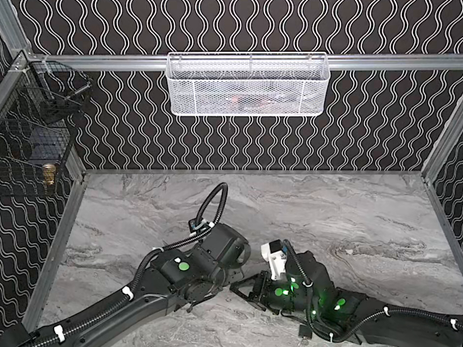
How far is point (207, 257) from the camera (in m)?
0.60
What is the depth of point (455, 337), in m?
0.48
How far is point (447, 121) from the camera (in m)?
1.10
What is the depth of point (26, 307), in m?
0.97
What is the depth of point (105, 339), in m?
0.47
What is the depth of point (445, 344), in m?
0.48
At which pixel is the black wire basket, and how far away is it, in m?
(23, 149), 0.948 m
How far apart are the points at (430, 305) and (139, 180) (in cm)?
91.9
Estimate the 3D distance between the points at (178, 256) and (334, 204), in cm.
70.4
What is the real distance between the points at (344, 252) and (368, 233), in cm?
10.5
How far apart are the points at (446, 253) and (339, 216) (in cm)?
30.6
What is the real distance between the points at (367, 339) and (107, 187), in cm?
91.5
